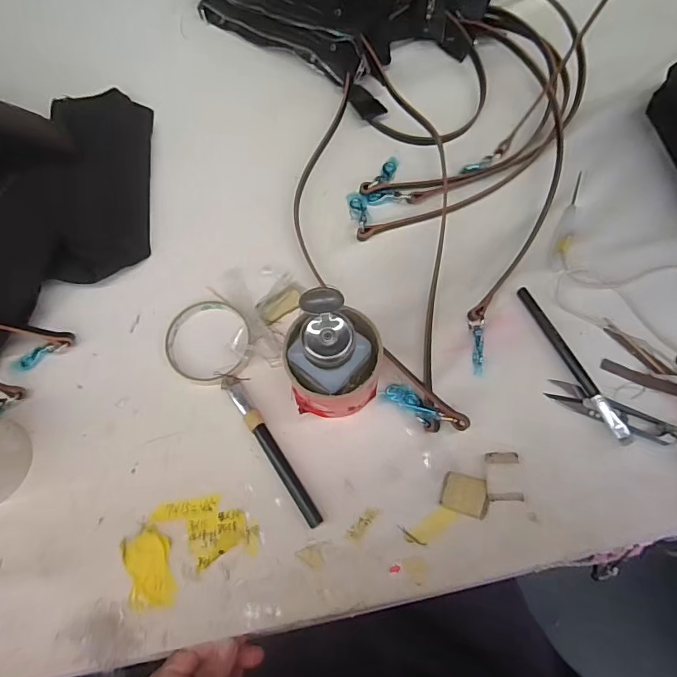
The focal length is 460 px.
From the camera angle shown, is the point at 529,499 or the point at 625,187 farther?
the point at 625,187

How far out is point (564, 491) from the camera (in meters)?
0.390

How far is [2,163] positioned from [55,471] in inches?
12.62

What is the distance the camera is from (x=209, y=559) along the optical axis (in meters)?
0.382

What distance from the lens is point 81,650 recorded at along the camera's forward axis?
0.351 meters

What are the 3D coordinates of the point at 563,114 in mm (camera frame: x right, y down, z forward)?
(252, -252, 528)

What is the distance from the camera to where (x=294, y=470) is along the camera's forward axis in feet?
1.329

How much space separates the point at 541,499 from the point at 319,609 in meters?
0.201

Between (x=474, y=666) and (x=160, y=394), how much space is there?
407mm

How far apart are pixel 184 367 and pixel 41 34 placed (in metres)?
0.552

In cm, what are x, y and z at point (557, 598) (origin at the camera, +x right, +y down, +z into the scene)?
(46.5, 55.5, 100.0)

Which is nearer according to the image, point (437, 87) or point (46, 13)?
point (437, 87)

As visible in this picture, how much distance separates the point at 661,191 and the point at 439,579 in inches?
17.46

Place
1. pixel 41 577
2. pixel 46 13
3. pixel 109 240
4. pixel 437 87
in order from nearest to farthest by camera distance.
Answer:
pixel 41 577 → pixel 109 240 → pixel 437 87 → pixel 46 13

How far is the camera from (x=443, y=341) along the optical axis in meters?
0.437

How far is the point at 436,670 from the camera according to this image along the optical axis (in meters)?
0.469

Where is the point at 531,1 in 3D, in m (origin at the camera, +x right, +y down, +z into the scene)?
(0.232, -0.406, 0.567)

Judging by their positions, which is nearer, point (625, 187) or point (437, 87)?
point (625, 187)

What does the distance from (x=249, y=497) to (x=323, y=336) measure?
0.536 ft

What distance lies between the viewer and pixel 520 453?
1.301 ft

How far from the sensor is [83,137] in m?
0.524

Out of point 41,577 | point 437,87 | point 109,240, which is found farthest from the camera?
point 437,87

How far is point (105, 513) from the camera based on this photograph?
0.392 meters
